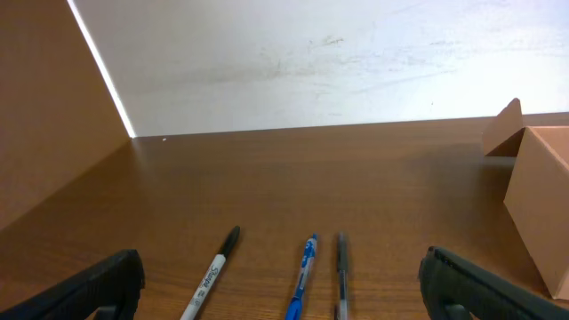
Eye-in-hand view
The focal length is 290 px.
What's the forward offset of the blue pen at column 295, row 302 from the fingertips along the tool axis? About 4.2in, forward only.
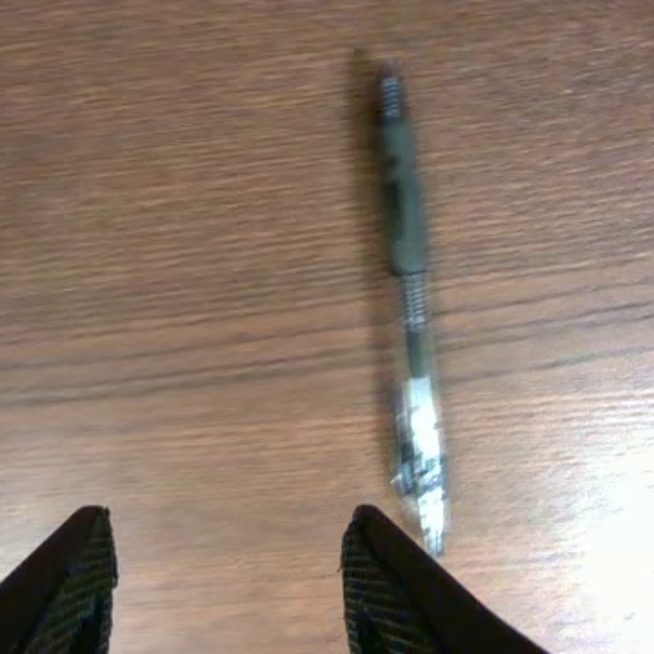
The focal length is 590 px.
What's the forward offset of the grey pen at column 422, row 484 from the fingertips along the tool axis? About 2.5in, forward only.
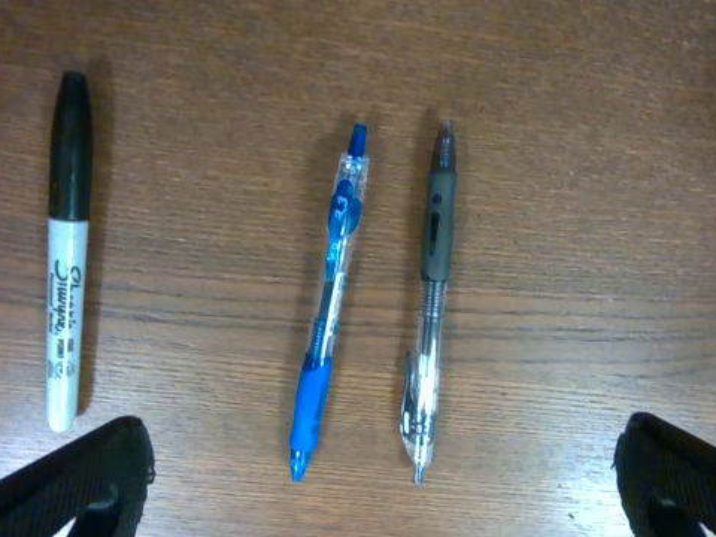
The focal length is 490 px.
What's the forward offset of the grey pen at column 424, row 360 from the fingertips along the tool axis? About 3.3in, forward only.
